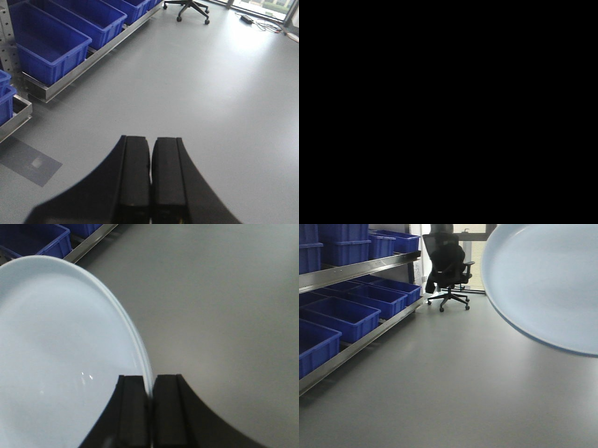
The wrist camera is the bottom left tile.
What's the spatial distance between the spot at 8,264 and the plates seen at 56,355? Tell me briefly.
Looks like 65 millimeters.
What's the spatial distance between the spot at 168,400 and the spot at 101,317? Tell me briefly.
Looks like 70 millimeters.
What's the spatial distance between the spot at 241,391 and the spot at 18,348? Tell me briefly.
Looks like 1119 millimeters.
